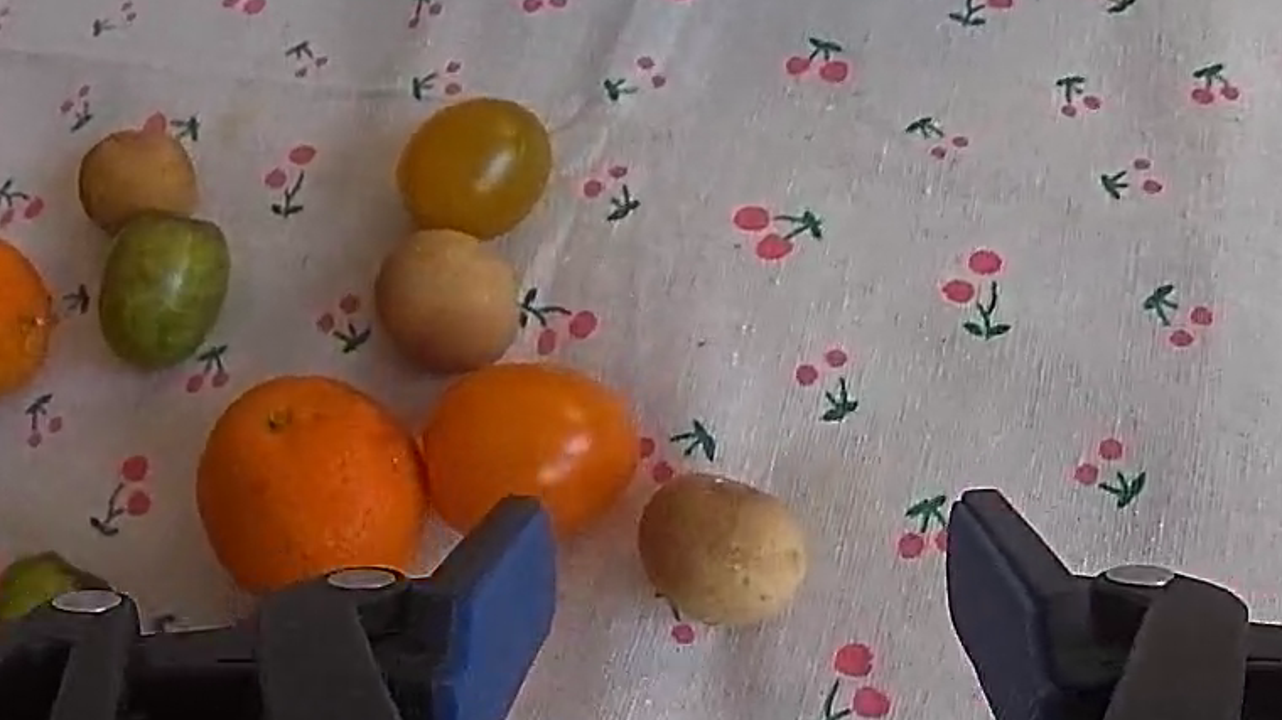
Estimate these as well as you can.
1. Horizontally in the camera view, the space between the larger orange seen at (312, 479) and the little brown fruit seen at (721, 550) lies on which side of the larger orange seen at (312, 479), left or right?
right
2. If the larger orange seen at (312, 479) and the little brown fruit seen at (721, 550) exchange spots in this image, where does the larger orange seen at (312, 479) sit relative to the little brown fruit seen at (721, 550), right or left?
right
